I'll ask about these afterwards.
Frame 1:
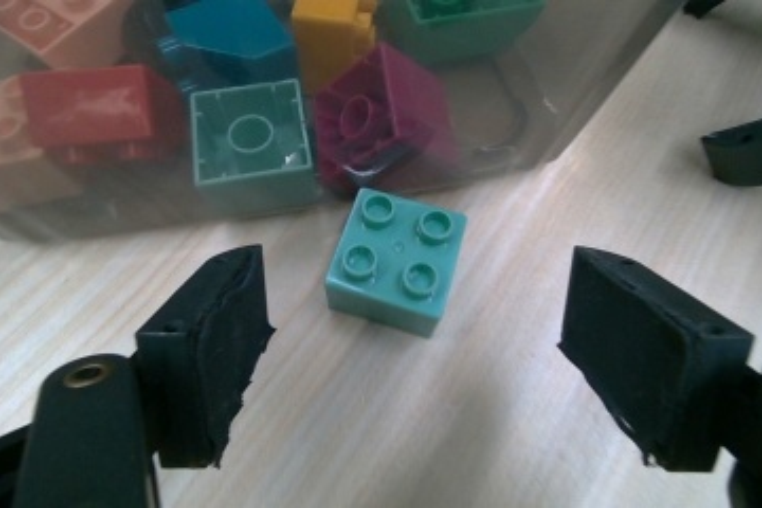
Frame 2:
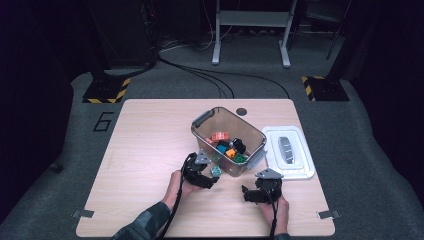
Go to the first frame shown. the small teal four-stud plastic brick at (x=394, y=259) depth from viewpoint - 0.12 m.
